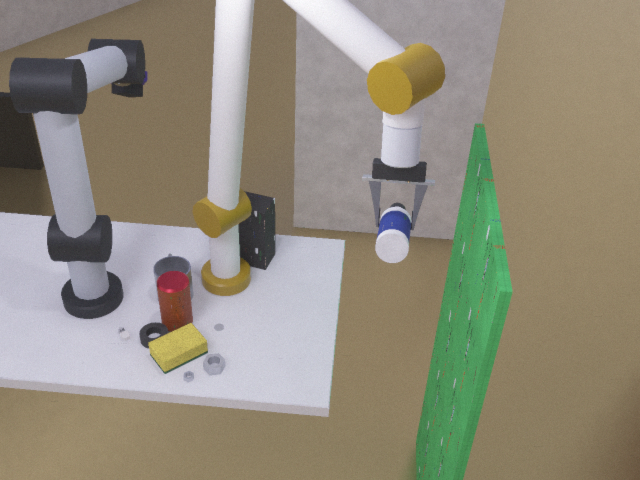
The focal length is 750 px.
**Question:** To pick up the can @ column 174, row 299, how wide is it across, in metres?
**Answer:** 0.06 m wide.

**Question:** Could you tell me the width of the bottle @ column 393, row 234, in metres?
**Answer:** My estimate is 0.05 m.

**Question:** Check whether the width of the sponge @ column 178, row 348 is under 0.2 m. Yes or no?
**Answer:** yes

